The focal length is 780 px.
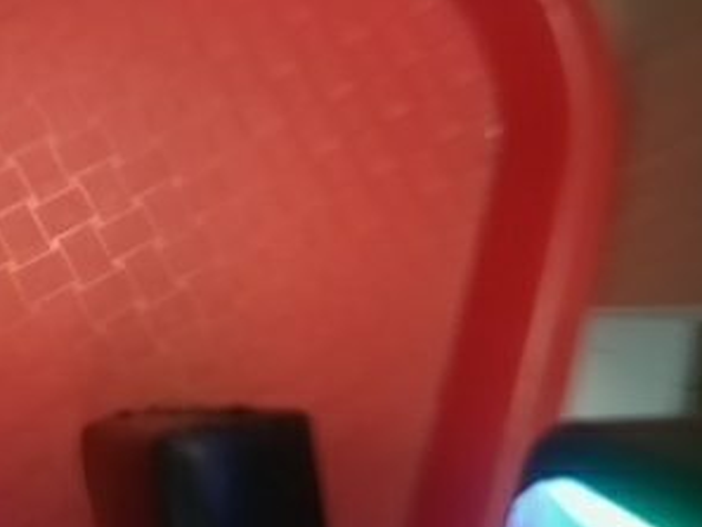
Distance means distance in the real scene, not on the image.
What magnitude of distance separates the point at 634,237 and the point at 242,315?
0.236 feet

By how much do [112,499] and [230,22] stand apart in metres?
0.089

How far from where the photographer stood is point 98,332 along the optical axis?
13.2 centimetres

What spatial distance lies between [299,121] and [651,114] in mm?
65

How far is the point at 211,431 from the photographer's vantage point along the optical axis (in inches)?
3.60

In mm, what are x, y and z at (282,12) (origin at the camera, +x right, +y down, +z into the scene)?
(-13, -48, 150)

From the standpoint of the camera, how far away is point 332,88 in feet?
0.500

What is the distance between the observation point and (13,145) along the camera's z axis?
0.426ft

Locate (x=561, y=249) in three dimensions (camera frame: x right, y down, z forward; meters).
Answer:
(0.038, -0.003, 0.150)

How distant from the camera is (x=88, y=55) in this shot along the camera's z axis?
0.136m

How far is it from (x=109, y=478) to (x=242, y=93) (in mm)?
74

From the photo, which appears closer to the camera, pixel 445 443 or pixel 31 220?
pixel 31 220

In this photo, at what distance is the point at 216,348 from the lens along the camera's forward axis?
14.0cm

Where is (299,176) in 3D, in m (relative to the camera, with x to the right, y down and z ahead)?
(-0.009, -0.017, 0.148)

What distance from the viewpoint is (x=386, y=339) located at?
15.2 centimetres

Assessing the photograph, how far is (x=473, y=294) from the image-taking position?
0.516 ft

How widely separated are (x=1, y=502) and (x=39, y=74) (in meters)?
0.075

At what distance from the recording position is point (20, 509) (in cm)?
12.5

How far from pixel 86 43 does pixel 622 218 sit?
10.4 cm

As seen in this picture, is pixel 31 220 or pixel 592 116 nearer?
pixel 31 220
